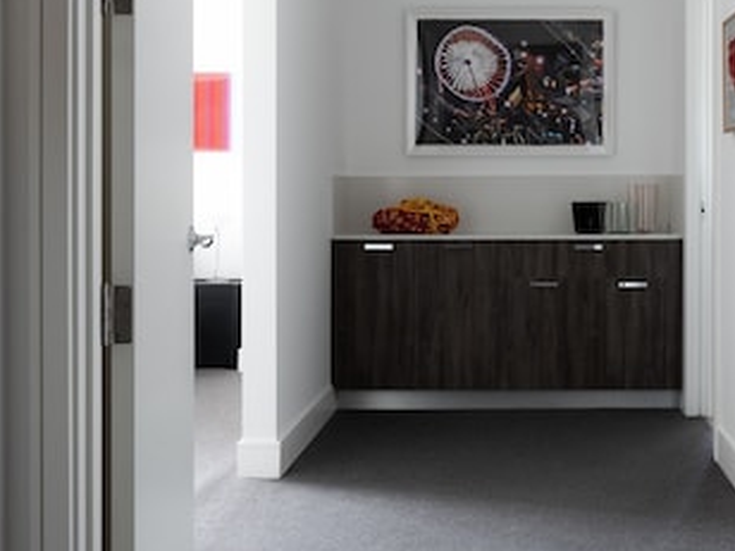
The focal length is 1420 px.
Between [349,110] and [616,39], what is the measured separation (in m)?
1.46

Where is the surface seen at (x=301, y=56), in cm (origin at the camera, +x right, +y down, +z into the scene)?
(-28, -93, 606)

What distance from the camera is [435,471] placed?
5534 millimetres

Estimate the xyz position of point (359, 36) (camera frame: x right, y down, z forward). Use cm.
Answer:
(-4, -125, 745)

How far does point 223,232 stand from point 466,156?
7.75 ft

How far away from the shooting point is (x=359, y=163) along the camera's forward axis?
295 inches

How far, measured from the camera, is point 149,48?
285cm

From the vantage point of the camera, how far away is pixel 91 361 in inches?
101

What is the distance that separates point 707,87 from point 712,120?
0.94ft

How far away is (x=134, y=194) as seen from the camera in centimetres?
271

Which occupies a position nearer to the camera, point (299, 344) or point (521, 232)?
point (299, 344)

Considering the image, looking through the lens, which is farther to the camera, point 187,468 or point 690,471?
point 690,471

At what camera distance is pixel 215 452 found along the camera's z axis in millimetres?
6116

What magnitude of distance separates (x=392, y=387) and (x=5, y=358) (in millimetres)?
4594

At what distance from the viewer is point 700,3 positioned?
665 cm

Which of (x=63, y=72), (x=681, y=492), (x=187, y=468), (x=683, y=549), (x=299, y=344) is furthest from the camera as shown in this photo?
(x=299, y=344)

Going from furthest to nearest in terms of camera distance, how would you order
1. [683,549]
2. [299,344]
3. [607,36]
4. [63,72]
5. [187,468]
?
1. [607,36]
2. [299,344]
3. [683,549]
4. [187,468]
5. [63,72]

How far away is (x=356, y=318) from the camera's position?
6955 millimetres

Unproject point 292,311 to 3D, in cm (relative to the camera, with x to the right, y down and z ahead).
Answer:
(-30, 15, 579)

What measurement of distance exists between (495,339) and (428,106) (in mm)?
1349

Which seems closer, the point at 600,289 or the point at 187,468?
the point at 187,468

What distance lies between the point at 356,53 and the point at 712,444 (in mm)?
2862

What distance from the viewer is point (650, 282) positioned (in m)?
6.84
